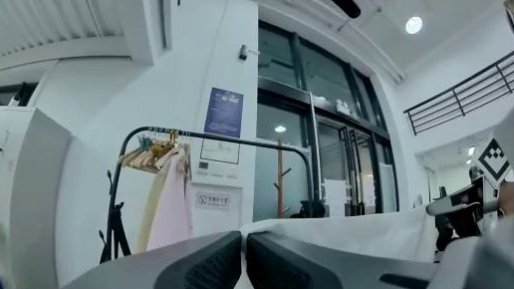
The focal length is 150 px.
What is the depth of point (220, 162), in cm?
115.5
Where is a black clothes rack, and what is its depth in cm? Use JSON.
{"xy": [115, 219], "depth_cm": 54.3}
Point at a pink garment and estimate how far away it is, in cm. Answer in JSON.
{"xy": [171, 221], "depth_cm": 43.3}
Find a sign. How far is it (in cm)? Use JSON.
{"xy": [225, 105], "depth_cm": 129.1}
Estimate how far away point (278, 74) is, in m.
2.27
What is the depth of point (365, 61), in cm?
294.1
